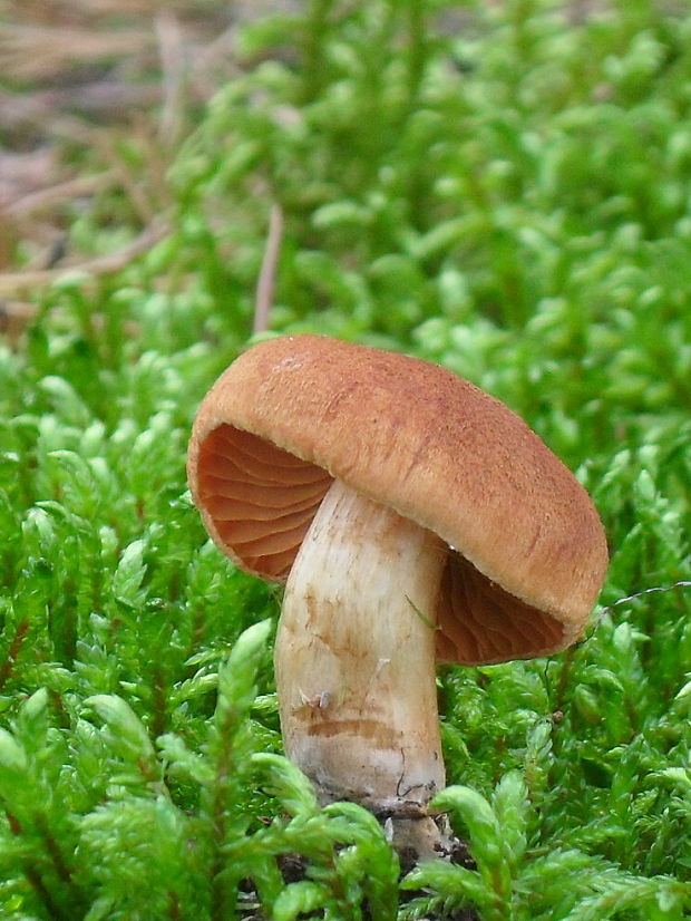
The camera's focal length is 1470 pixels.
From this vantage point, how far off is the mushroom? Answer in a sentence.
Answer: The mushroom sits about 172 mm away.
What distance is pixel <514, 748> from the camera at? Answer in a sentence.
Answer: That's 189 mm.
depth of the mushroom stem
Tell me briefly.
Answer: About 171 mm.
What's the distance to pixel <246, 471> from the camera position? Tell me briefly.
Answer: Roughly 190 mm from the viewpoint.
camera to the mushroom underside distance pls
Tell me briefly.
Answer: Somewhere near 196 mm.
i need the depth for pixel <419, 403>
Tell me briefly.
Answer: 161 mm or so.
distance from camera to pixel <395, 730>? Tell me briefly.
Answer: 170 mm.
